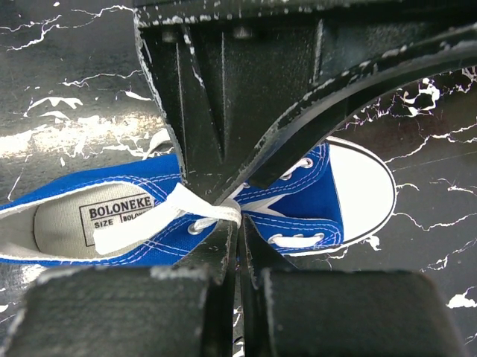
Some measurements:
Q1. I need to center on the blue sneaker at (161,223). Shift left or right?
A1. left

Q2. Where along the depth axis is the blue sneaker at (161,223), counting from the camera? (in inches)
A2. 5.8

